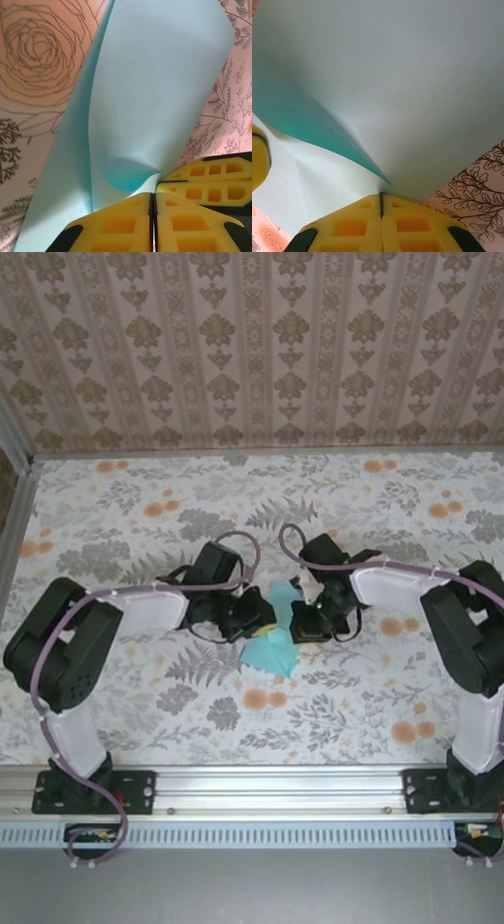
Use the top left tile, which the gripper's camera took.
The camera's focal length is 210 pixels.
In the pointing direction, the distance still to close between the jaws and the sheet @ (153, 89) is 3.5cm.
